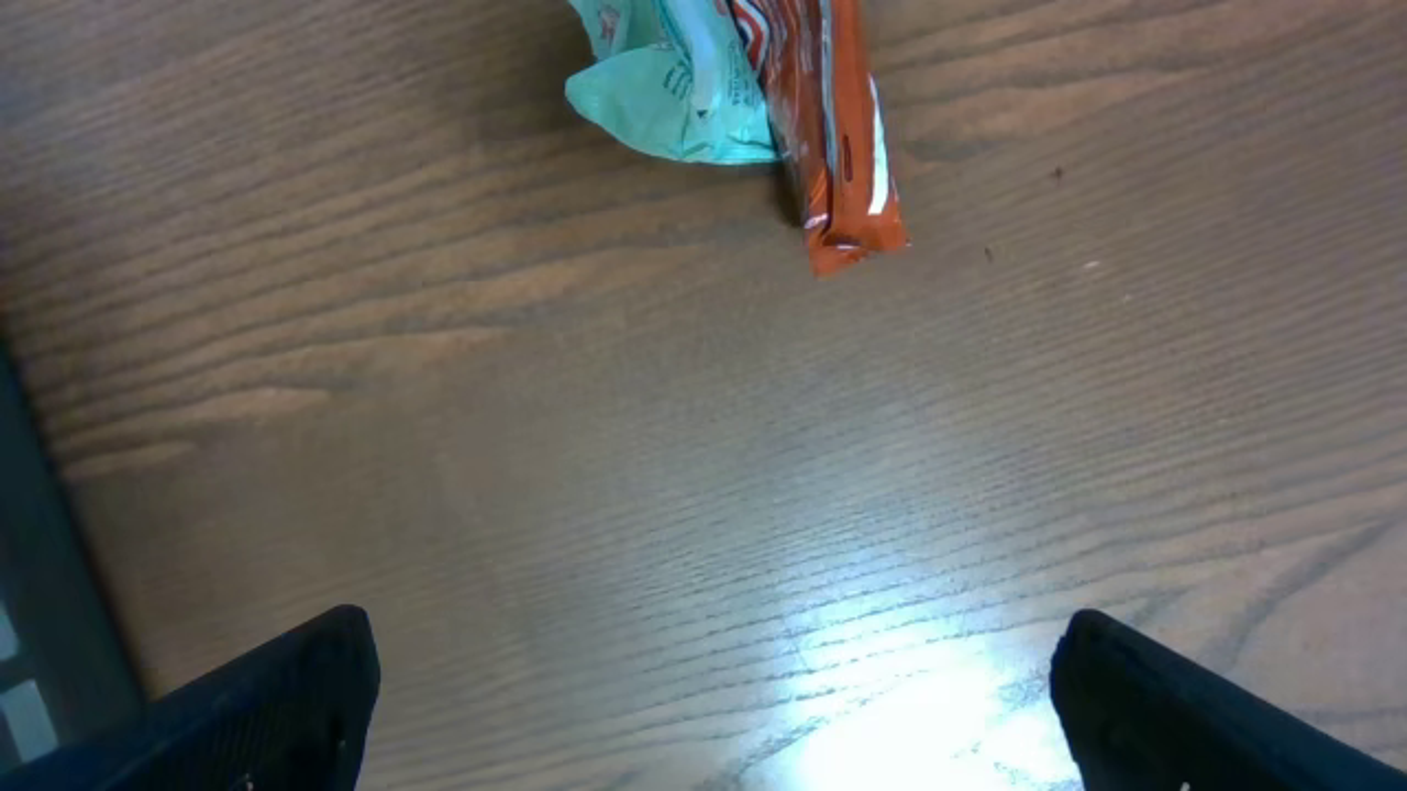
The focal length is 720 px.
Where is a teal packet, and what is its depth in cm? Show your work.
Position in the image: (667, 91)
Edges: (568, 82), (757, 82)
Size in the image = 757 - 568 = 189 px
True size ≈ 6.4 cm
Distance = focal length * true size / size in the image = 720 * 6.4 / 189 = 24.4 cm
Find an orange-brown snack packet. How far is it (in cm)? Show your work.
Position in the image: (803, 36)
Edges: (774, 139), (877, 107)
Size in the image = sqrt((877 - 774)^2 + (139 - 107)^2) = 108 px
True size ≈ 3.5 cm
Distance = focal length * true size / size in the image = 720 * 3.5 / 108 = 23.3 cm
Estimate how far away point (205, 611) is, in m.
0.286
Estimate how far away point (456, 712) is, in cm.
28.3
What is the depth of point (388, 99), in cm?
26.9
